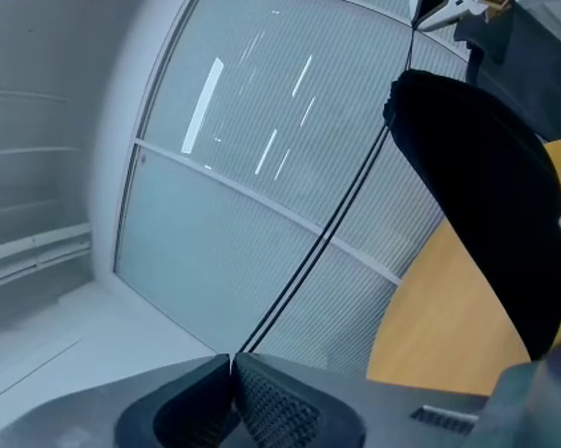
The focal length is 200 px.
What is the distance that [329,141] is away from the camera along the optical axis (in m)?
0.89

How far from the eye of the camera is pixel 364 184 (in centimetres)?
89.1

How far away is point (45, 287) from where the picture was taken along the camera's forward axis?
91.4 cm

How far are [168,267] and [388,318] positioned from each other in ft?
4.13

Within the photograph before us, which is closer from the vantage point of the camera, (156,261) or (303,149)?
(303,149)

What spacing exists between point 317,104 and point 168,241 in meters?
1.09

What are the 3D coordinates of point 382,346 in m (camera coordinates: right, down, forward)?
(0.424, 0.455, 0.695)

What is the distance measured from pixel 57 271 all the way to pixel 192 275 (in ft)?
5.01

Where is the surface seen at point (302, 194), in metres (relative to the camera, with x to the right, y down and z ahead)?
(0.100, -0.133, 0.942)

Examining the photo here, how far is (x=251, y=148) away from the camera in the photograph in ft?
3.10

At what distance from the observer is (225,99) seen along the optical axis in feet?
3.02

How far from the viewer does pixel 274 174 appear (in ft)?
3.11

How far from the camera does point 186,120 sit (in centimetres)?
97.0

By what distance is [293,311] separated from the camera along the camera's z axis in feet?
3.40

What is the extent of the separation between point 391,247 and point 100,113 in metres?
2.02

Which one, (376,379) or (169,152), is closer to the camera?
(376,379)

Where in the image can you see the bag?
[488,205]
